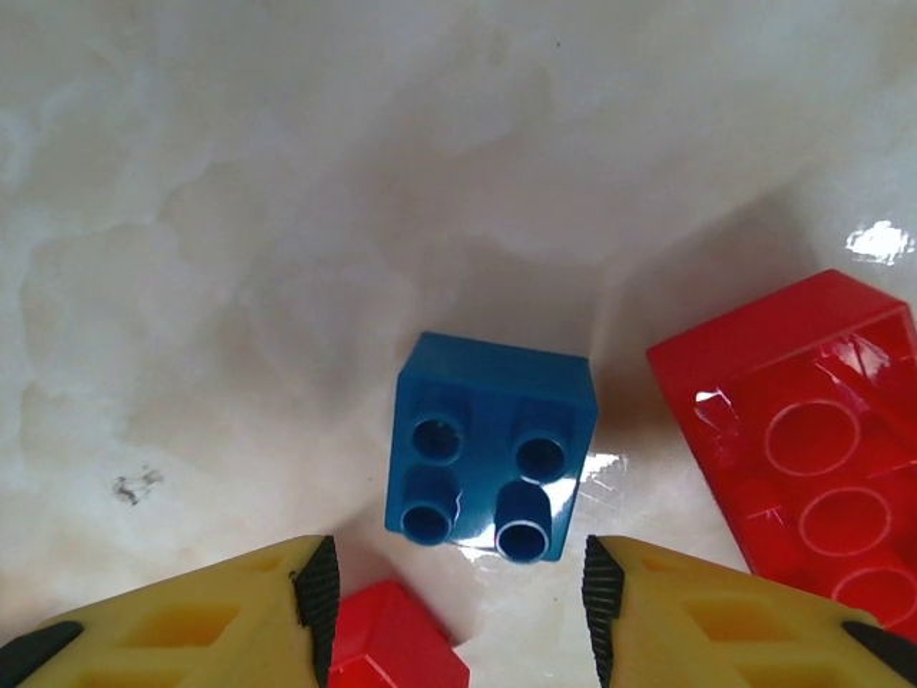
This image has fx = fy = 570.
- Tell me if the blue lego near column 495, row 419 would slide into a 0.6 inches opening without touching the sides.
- No.
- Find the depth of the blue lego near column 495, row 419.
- Estimated at 9 centimeters.
